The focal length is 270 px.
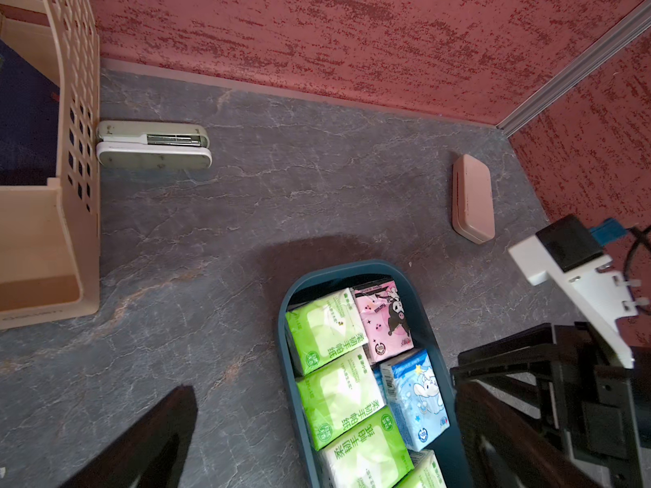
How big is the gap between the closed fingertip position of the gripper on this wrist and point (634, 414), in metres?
0.183

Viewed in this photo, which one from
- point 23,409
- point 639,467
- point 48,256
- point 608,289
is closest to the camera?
point 639,467

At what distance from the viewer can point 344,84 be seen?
0.494 metres

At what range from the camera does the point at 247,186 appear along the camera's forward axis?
0.346 meters

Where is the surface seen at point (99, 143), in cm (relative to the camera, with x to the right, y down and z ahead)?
(-21.8, -9.1, 26.5)

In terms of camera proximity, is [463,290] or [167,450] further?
[463,290]

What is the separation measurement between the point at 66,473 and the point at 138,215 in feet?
0.663

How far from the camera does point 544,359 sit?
0.184 meters

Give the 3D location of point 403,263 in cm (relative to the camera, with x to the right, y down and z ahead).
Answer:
(11.4, 2.7, 40.4)

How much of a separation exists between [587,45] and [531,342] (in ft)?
2.247

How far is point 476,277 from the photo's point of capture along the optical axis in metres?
0.458

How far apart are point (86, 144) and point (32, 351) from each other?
0.552ft

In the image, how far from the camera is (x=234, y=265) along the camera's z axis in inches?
11.98

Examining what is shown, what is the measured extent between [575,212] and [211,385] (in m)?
0.805

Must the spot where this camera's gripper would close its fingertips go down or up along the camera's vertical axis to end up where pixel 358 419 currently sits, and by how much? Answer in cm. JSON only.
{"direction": "down", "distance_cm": 9.3}

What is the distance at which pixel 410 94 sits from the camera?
556 mm

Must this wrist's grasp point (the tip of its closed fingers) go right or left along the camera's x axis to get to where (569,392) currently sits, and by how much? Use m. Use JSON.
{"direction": "right", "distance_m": 0.153}

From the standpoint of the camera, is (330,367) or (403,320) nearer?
(330,367)

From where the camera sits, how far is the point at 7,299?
21.5 centimetres

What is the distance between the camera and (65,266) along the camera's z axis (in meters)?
0.235

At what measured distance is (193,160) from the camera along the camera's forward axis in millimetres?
309

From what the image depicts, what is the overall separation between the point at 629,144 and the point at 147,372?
34.73 inches

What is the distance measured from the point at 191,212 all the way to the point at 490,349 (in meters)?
0.323

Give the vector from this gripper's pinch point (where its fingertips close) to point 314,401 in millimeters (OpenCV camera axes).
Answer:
(-10, 73, 134)

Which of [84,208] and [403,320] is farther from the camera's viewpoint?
[403,320]

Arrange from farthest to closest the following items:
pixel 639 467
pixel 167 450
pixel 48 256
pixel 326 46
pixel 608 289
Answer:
pixel 326 46
pixel 48 256
pixel 608 289
pixel 639 467
pixel 167 450

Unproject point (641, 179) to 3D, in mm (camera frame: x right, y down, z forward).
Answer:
(629, -120, 541)
